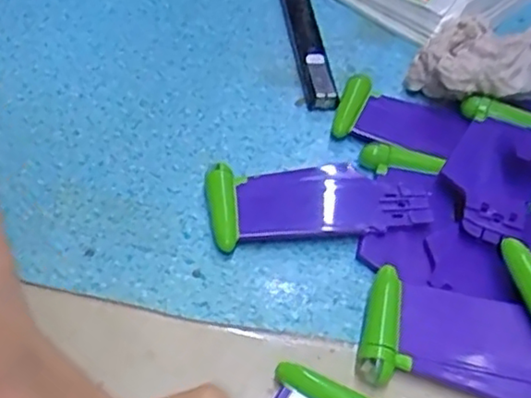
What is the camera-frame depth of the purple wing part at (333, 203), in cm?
28.1
